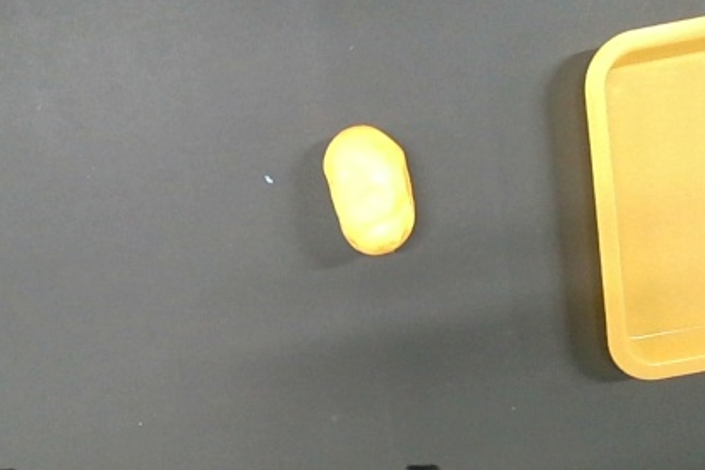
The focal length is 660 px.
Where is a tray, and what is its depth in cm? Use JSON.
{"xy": [688, 99], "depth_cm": 49.0}
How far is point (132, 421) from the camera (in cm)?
54.2
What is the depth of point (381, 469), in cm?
55.0
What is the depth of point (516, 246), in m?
0.515
